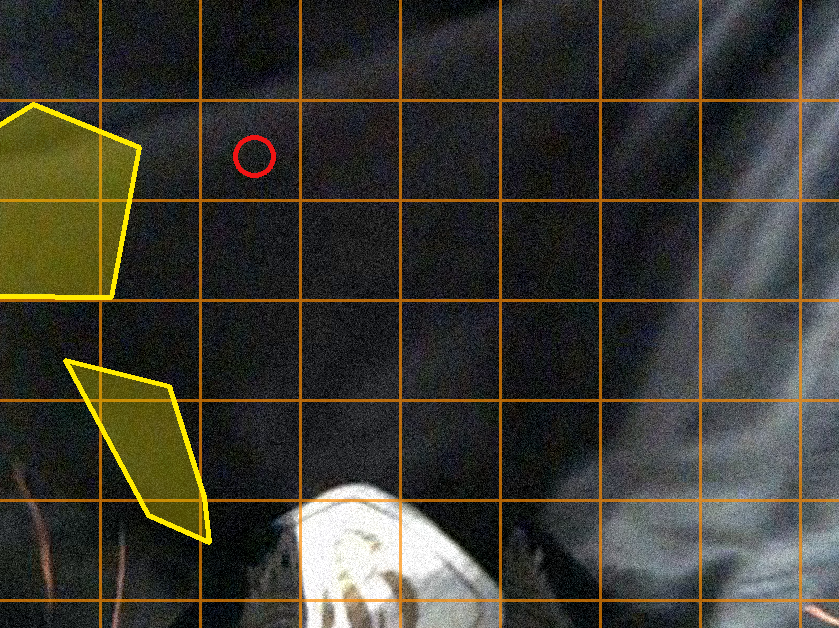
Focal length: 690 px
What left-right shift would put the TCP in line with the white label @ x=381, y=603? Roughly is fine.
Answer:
left by 2 millimeters
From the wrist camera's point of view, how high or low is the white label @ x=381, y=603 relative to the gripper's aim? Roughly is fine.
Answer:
down by 6 millimeters
